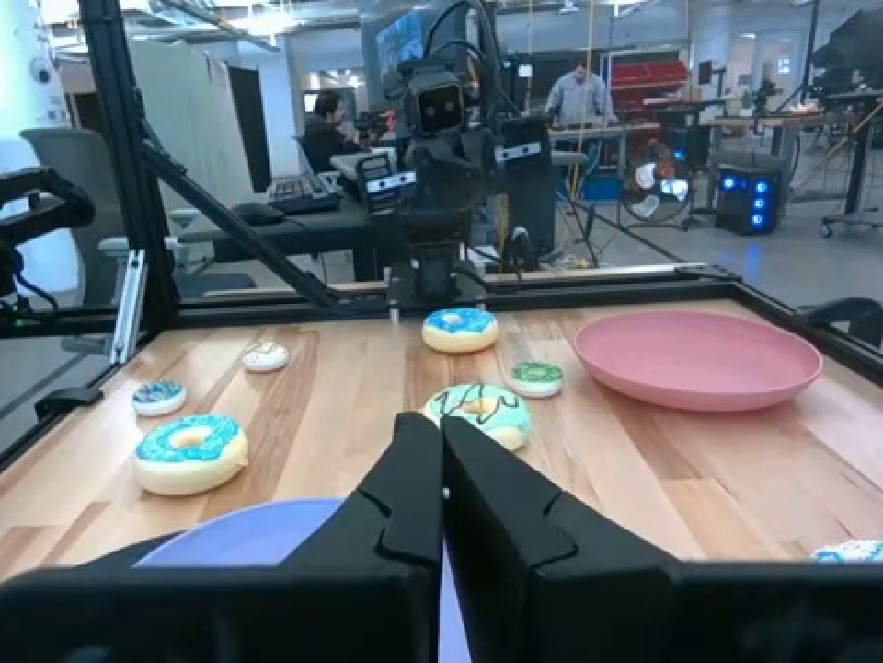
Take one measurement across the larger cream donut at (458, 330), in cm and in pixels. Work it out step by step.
Actual size: about 7.9 cm
Edges: (422, 330), (497, 330)
Apparent size = 497 - 422 = 75 px
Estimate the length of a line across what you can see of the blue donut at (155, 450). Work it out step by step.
Actual size: about 6.6 cm
Edges: (144, 438), (232, 438)
Apparent size = 232 - 144 = 88 px
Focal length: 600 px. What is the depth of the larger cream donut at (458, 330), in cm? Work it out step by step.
Depth = focal length * actual size / apparent size = 600 * 7.9 / 75 = 63.2 cm
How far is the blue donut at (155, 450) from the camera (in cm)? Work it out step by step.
Depth = focal length * actual size / apparent size = 600 * 6.6 / 88 = 45.0 cm
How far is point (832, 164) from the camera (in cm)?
371.6
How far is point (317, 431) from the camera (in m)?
0.494
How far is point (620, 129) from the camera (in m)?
3.701
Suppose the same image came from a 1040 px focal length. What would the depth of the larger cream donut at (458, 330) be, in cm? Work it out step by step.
Depth = focal length * actual size / apparent size = 1040 * 7.9 / 75 = 109.5 cm
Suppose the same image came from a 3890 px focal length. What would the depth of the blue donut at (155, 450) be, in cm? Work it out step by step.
Depth = focal length * actual size / apparent size = 3890 * 6.6 / 88 = 291.8 cm
